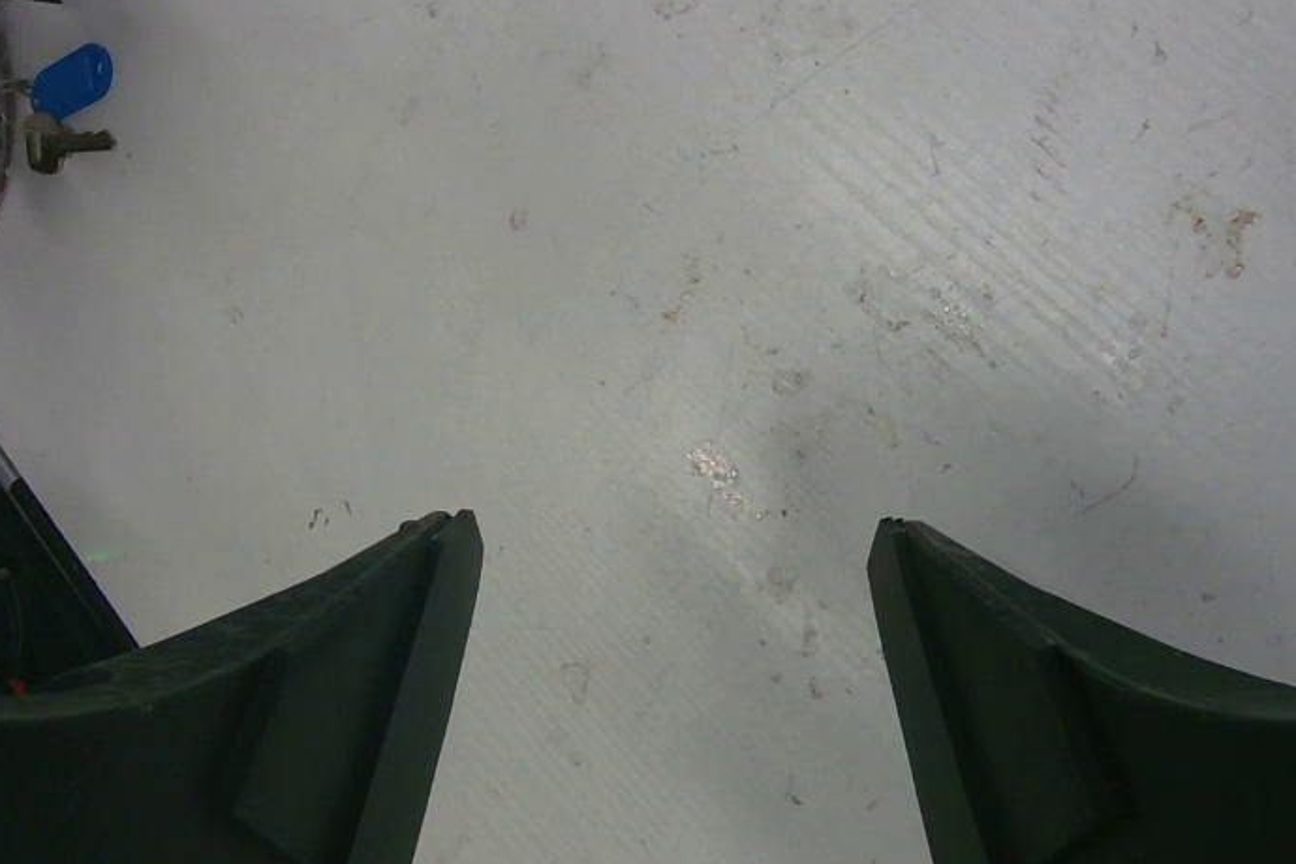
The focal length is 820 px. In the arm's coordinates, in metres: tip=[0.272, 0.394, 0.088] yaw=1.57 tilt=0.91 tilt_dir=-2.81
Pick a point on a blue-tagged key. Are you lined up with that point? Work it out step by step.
Blue-tagged key: at (72, 83)
Going straight down, the gripper lands at: (790, 490)
Offset right in the picture ≈ -0.298 m
Offset up in the picture ≈ 0.155 m
Picture right, in the arm's axes = (cos(yaw), sin(yaw)) = (cos(1.57), sin(1.57)) = (0.001, 1.000)
Picture up, in the arm's axes = (-sin(yaw), cos(yaw)) = (-1.000, 0.001)
Move = offset right · picture right + offset up · picture up = -0.298 · (0.001, 1.000) + 0.155 · (-1.000, 0.001) = (-0.155, -0.298) m
New position = tip + move = (0.272, 0.394) + (-0.155, -0.298) = (0.117, 0.096) m
Length of the move = √((-0.155)² + (-0.298)²) = 0.336 m
Lined up (within 0.02 m)? 0.336 ≥ 0.02, so no
